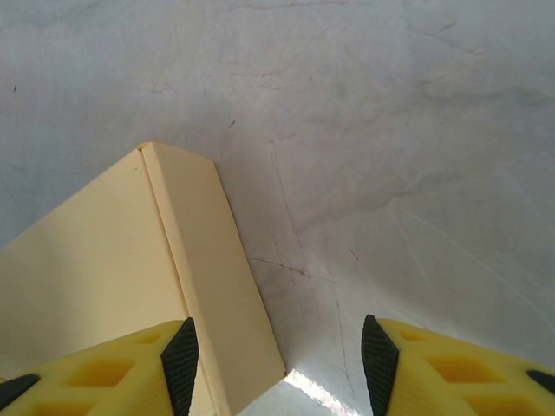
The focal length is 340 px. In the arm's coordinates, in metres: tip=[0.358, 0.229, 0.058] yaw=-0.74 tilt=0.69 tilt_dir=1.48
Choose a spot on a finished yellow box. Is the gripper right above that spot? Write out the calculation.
Finished yellow box: at (140, 253)
Spot straight below the gripper: (331, 305)
Gap right in the picture ≈ -0.061 m
Gap up in the picture ≈ 0.022 m
Picture right, in the arm's axes = (cos(yaw), sin(yaw)) = (cos(-0.74), sin(-0.74)) = (0.738, -0.674)
Picture up, in the arm's axes = (-sin(yaw), cos(yaw)) = (0.674, 0.738)
Move = gap right × picture right + gap up × picture up = -0.061 × (0.738, -0.674) + 0.022 × (0.674, 0.738) = (-0.030, 0.057) m
Target = tip + move = (0.358, 0.229) + (-0.030, 0.057) = (0.328, 0.286) m
Length of the move = √((-0.030)² + 0.057²) = 0.064 m
Lined up (within 0.02 m)? 0.064 ≥ 0.02, so no
